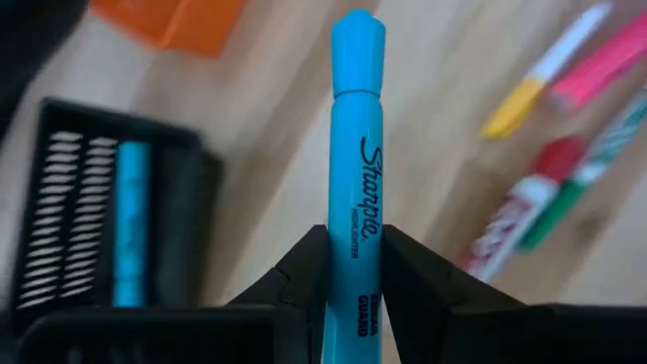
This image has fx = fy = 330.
i need the depth for the blue marker at (356, 163)
(in m) Digits only. 0.093
The spot at (326, 99) is how far from the camera, in m? Digits only. 0.212
The light-blue Sharpie marker at (356, 192) closer than 0.13 m to the lens? Yes or no? Yes
In terms of depth, which comes first from the camera: the spot at (619, 193) or the black basket at (71, 216)? spot at (619, 193)
Is the spot at (316, 247) further back in the scene than the spot at (88, 301)? Yes or no? No
At what distance from the camera does the spot at (168, 63) appear, in m? Digits only. 0.236
Find the distance between the spot at (122, 21) and the camera. (in m) Digits only. 0.204
The spot at (127, 164) is how far from the camera, in m? Digits only. 0.224
